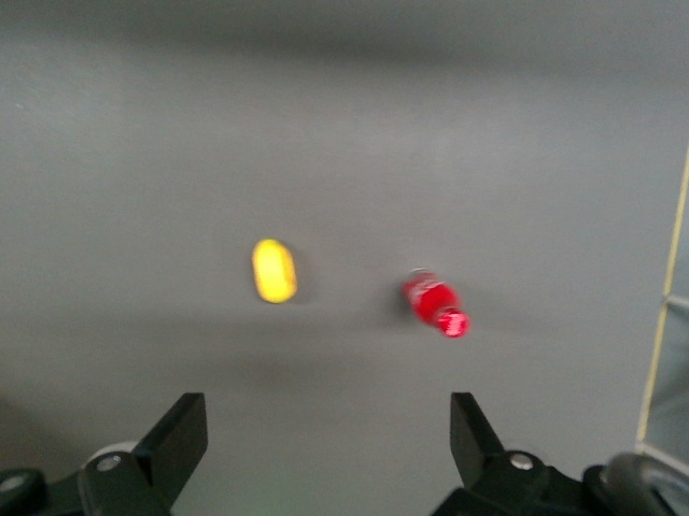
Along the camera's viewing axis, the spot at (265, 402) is 60cm out.
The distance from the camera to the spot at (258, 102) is 55cm.
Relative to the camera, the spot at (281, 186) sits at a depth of 56cm.
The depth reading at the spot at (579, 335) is 61cm.
